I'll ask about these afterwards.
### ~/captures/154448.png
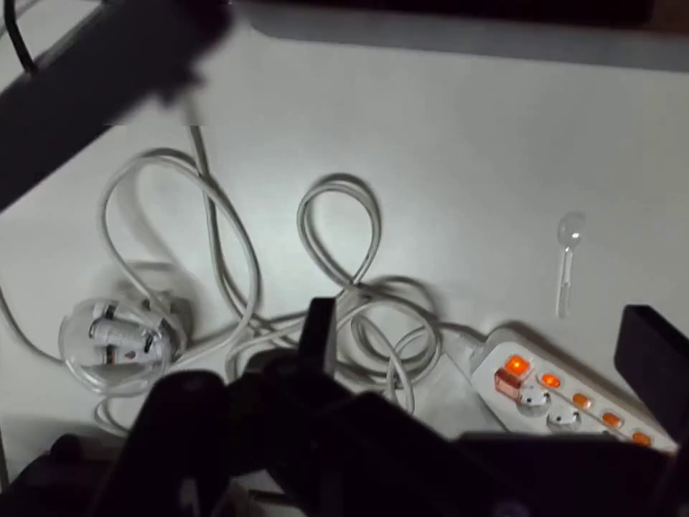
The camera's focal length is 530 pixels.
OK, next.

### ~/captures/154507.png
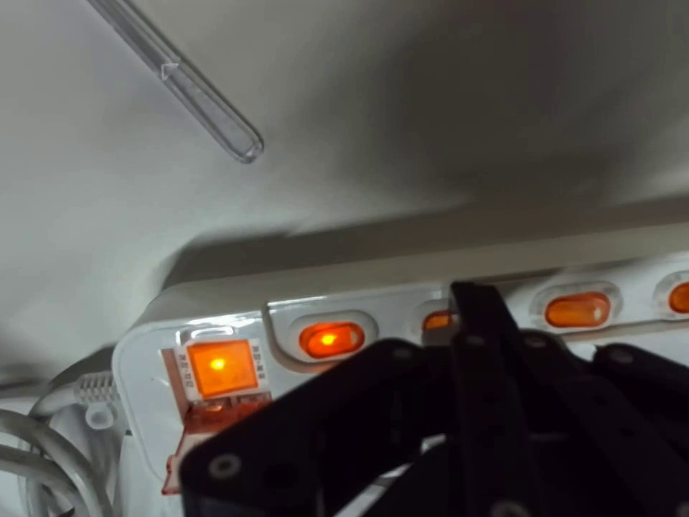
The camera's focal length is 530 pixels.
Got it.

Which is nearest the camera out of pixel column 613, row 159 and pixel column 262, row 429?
Pixel column 262, row 429.
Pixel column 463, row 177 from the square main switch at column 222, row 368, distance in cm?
11.2 centimetres.
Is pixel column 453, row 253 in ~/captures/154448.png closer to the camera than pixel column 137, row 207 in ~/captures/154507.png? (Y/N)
N.
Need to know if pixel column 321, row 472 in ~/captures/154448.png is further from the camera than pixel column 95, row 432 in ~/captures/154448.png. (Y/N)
N.
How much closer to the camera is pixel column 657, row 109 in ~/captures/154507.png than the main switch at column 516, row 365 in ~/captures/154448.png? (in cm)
37.5 centimetres.
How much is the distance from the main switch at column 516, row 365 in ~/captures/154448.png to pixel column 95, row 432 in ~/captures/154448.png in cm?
53.8 centimetres.
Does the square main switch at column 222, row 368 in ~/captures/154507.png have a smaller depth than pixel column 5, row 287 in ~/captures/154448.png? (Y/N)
Y.
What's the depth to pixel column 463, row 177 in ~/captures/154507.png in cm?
19.8 centimetres.
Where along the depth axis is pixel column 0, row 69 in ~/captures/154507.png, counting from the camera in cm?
18.7 centimetres.
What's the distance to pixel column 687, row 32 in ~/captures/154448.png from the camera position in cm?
47.2 centimetres.
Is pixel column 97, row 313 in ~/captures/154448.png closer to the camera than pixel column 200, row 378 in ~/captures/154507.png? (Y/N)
N.
